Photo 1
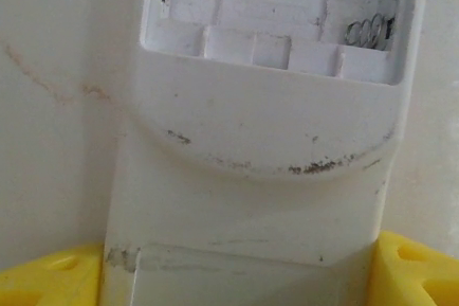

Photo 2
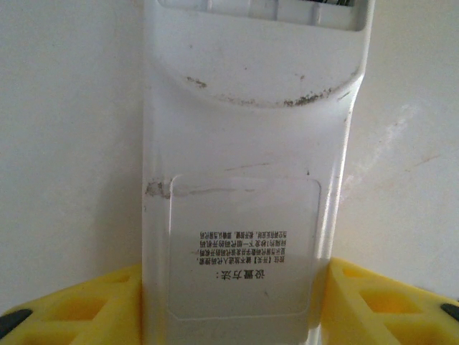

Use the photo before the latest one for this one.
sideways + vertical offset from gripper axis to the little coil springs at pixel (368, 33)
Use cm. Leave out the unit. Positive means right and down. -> [+2.7, -4.9]
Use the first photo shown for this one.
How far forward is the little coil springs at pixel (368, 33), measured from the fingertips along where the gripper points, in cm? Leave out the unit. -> 1.4
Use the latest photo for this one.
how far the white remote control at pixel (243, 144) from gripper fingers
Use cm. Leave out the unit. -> 4.8
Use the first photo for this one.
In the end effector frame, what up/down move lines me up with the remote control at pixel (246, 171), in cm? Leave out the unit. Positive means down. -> -2.8
